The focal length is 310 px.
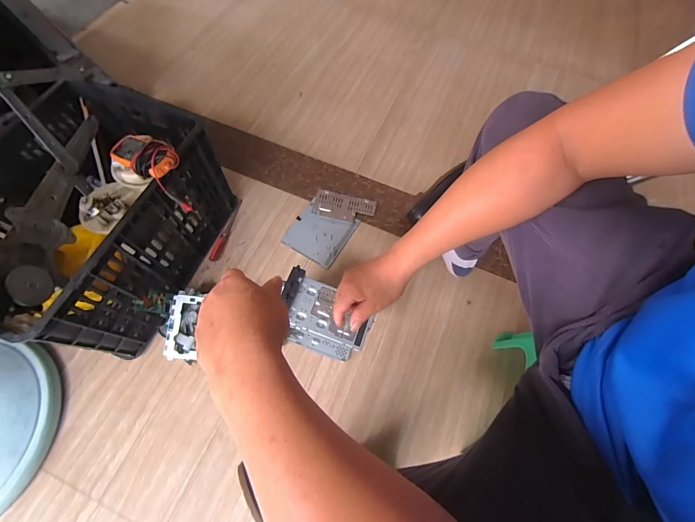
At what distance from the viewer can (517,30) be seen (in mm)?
1321

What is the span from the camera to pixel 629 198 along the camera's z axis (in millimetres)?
358

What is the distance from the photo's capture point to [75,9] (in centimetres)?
120.1

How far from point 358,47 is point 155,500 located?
152.3 cm

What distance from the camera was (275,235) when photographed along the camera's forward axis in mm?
864

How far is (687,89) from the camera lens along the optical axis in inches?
8.56

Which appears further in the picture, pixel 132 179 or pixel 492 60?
pixel 492 60

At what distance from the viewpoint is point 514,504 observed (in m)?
0.28

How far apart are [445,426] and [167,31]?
1.71 metres

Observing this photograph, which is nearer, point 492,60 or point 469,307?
point 469,307

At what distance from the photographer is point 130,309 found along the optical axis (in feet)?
2.12

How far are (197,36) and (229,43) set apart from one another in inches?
7.16

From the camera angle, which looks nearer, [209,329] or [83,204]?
[209,329]

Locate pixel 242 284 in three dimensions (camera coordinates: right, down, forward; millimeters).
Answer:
(-93, 21, 273)

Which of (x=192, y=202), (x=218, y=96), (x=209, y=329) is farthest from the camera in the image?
(x=218, y=96)

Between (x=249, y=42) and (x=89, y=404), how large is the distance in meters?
1.23

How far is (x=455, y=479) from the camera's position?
292 mm

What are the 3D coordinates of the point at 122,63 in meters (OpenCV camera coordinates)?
(-0.865, -0.759, 1.185)

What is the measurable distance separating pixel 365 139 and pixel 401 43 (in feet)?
1.80

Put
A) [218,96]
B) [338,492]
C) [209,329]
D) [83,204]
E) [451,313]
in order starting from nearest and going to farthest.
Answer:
[338,492]
[209,329]
[83,204]
[451,313]
[218,96]

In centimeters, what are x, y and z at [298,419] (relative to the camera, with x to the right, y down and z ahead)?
(-3.1, 10.2, 19.8)

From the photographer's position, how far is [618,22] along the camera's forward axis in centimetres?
140.1

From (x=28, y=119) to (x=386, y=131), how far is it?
881mm
